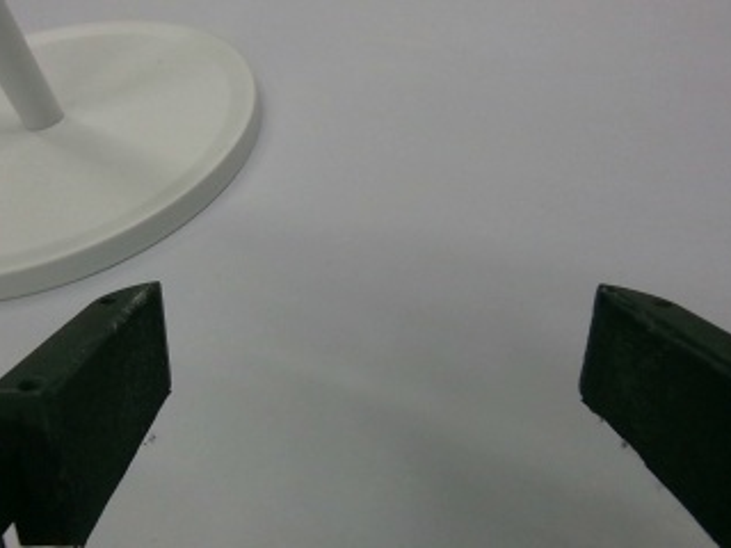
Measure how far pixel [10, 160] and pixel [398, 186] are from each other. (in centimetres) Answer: 17.2 centimetres
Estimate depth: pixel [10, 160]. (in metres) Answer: 0.209 metres
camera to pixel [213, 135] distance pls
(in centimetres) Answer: 21.5 centimetres
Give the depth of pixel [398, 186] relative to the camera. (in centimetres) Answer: 20.6 centimetres
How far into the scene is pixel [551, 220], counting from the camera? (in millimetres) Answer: 193 millimetres
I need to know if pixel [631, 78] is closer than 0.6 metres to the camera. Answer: Yes
